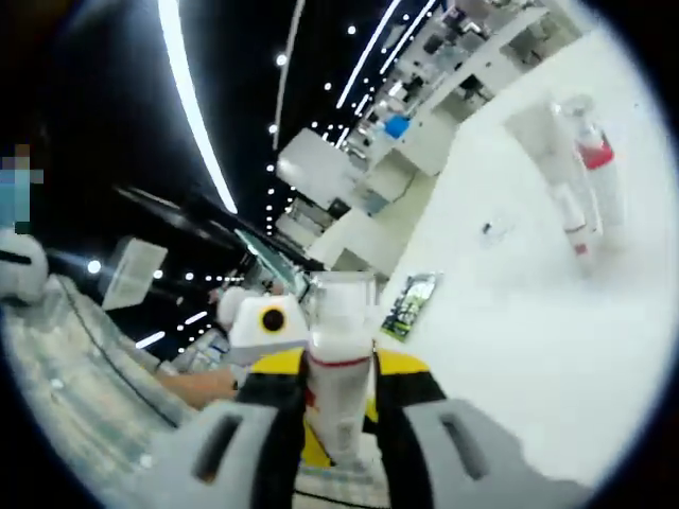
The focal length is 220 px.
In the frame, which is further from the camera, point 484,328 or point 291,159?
point 291,159

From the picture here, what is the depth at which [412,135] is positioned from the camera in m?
2.35

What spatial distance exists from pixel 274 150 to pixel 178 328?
4664 mm

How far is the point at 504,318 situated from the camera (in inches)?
8.68

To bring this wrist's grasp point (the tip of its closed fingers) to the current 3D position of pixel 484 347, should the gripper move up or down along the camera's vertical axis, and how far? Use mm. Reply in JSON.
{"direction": "down", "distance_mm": 67}

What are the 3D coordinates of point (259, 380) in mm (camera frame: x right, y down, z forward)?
(-31, 50, 72)

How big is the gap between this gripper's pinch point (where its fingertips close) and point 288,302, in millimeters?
94

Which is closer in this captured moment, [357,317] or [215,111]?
[357,317]

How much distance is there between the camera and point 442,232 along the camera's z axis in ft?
1.61

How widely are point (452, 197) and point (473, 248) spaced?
0.24 m

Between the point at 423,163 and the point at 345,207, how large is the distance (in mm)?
2126

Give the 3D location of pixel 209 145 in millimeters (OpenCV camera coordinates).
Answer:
(-1449, -1190, 1961)

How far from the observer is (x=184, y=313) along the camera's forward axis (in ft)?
13.62

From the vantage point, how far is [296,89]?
3.14m

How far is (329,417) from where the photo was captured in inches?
3.90

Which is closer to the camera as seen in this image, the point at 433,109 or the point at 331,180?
the point at 433,109

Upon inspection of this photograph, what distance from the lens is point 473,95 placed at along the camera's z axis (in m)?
2.06

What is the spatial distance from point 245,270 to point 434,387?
5.39 metres

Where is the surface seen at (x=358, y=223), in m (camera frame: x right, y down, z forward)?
(0.176, -0.279, 2.105)

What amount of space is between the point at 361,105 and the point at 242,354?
633.4cm

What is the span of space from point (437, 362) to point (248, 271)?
5.20 m

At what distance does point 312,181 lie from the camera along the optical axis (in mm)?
4283

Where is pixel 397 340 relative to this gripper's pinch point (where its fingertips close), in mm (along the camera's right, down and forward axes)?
(101, 117, 271)

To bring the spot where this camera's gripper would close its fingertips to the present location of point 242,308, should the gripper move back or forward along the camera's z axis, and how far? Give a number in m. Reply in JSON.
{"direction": "forward", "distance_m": 0.056}

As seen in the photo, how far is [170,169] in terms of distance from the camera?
2.09m

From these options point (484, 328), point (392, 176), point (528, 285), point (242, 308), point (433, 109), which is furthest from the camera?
point (392, 176)

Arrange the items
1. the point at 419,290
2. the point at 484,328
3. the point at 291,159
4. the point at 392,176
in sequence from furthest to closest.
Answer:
the point at 291,159 → the point at 392,176 → the point at 419,290 → the point at 484,328
